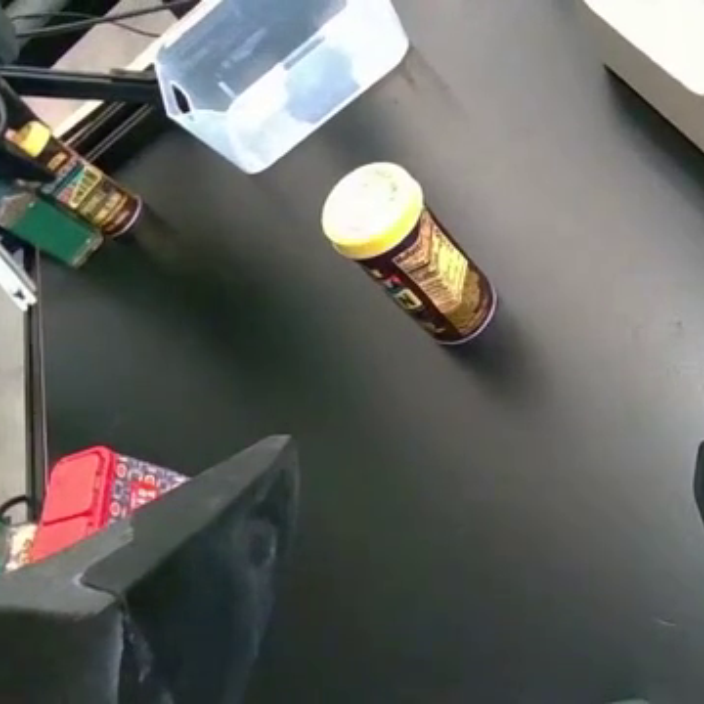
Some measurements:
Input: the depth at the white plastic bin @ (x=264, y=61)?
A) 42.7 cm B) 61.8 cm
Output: B
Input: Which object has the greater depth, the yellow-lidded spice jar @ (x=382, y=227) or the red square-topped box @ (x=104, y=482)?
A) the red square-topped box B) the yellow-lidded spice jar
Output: A
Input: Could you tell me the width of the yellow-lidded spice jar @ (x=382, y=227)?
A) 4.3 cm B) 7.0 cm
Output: A
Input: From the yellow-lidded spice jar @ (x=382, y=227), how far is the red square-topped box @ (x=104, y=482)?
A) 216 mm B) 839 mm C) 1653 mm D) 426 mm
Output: A
